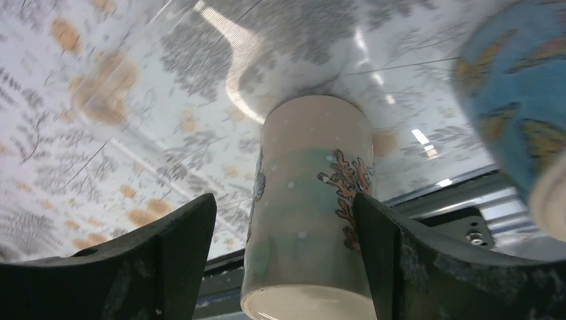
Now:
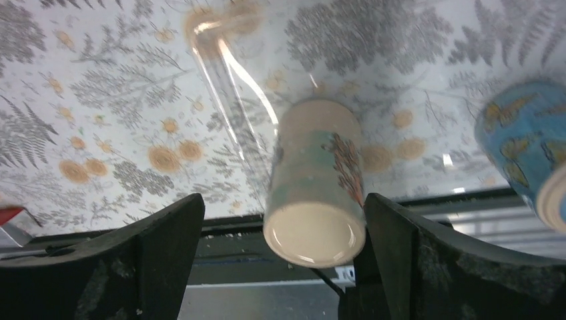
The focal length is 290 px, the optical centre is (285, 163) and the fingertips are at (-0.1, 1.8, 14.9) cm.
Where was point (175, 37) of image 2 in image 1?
[76, 114]
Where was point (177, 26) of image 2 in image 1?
[70, 104]
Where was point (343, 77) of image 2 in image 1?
[253, 93]
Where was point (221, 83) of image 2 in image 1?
[143, 141]
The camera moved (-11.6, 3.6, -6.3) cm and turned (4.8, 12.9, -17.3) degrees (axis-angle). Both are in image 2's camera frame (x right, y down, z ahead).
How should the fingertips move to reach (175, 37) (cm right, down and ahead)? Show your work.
Match in image 1: (76, 114)
Lens distortion: small
With the camera's turn undone = (76, 114) rotated by (-4.8, -12.9, 17.3) degrees = (-9, 49)
Parallax in x = -9 - 175 = -184 px
Pixels from centre = -9 - 285 = -294 px
Depth = (focal length · move right - pixels from centre · move ahead) / parallax = (290 · (-11.6) - (-294) · (-6.3)) / (-184) = (-3364 - 1852.2) / (-184) = -5216.2 / (-184) = 28.3 cm
Right of the camera ≈ -10.9 cm
Down from the camera ≈ -12.5 cm
Offset = (right, down, depth) - fingertips = (-10.9, -12.5, 28.3) - (-0.1, 1.8, 14.9) = (-10.8, -14.3, 13.4) cm
Is that point where the fingertips would close? no
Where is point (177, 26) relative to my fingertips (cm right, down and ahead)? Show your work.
Match in image 1: (70, 104)
Lens distortion: small
With the camera's turn undone = (70, 104) rotated by (-4.8, -12.9, 17.3) degrees = (-13, 35)
Parallax in x = -13 - 177 = -190 px
Pixels from centre = -13 - 285 = -298 px
Depth = (focal length · move right - pixels from centre · move ahead) / parallax = (290 · (-11.6) - (-298) · (-6.3)) / (-190) = (-3364 - 1877.4) / (-190) = -5241.4 / (-190) = 27.6 cm
Right of the camera ≈ -10.4 cm
Down from the camera ≈ -13.2 cm
Offset = (right, down, depth) - fingertips = (-10.4, -13.2, 27.6) - (-0.1, 1.8, 14.9) = (-10.3, -15.0, 12.7) cm
Is that point where the fingertips would close? no
